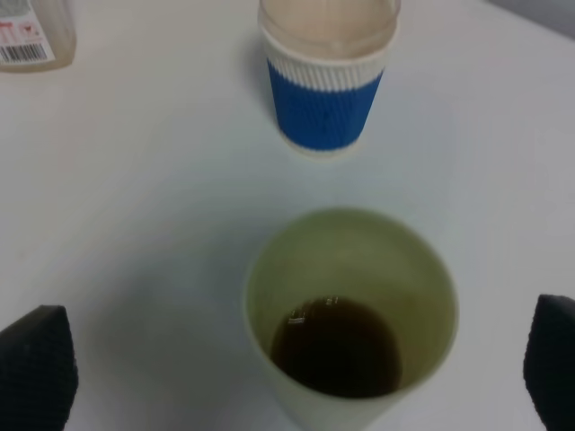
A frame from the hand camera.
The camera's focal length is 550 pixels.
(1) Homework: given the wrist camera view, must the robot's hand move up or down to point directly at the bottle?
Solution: Up
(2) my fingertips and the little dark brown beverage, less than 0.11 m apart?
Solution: No
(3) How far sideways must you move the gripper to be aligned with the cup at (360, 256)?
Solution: Right 0.033 m
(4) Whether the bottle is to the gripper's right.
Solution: No
